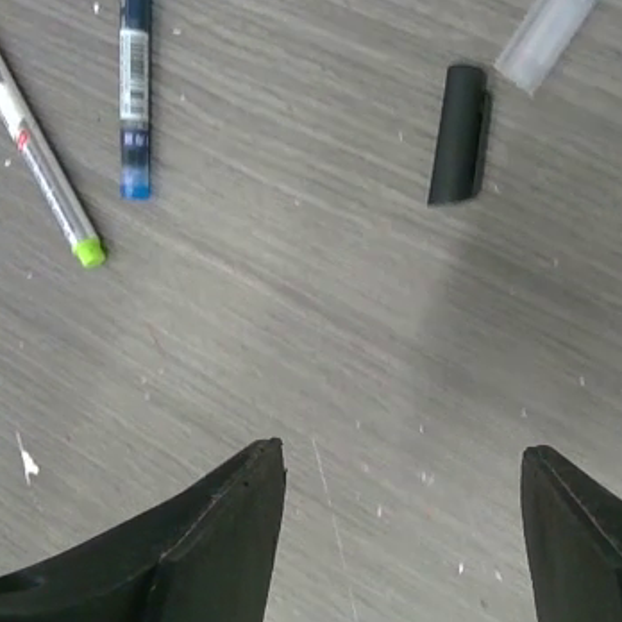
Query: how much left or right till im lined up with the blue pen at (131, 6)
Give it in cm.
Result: For the blue pen at (131, 6): 9.4 cm to the left.
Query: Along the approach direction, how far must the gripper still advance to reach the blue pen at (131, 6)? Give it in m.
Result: 0.168 m ahead.
